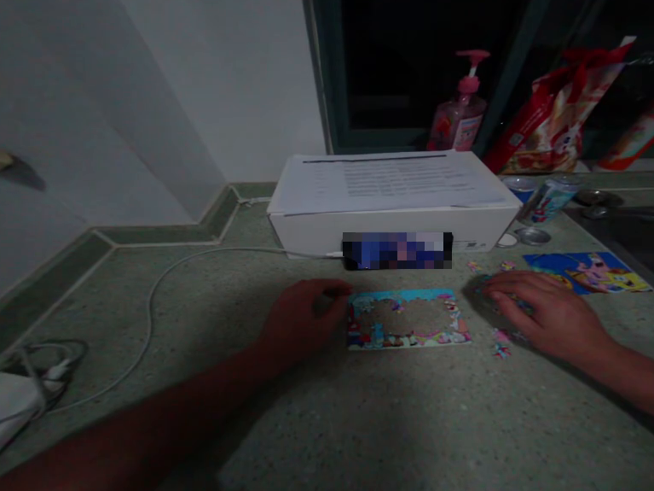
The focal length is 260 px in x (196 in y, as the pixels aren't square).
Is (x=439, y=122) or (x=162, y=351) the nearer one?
(x=162, y=351)

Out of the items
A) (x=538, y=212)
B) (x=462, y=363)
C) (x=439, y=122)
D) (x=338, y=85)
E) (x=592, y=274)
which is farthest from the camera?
(x=338, y=85)

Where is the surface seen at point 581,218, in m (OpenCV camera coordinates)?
(0.518, -0.073, 0.465)

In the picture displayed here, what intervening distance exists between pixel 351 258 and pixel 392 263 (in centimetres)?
6.3

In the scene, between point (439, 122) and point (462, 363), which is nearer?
point (462, 363)

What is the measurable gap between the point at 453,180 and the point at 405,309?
26.7 centimetres

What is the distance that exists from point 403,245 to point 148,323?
1.233 feet

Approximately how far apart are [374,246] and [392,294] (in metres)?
0.097

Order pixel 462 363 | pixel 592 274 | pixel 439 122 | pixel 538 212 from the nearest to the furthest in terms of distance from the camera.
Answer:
pixel 462 363 → pixel 592 274 → pixel 538 212 → pixel 439 122

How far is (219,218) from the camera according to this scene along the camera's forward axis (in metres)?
0.540

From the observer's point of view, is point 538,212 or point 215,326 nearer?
point 215,326

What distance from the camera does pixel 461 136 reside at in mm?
480

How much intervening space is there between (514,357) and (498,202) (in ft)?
0.844

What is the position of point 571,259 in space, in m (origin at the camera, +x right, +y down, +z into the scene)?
(0.403, 0.029, 0.376)

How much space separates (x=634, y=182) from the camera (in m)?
0.503

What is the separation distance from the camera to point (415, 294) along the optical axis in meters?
0.364

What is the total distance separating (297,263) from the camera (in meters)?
0.449

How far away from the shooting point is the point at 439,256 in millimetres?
361

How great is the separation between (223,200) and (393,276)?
0.382 metres

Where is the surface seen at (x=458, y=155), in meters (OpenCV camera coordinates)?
(0.240, -0.215, 0.456)

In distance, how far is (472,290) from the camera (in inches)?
13.93

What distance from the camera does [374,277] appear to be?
1.316ft

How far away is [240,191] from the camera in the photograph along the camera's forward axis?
2.022ft
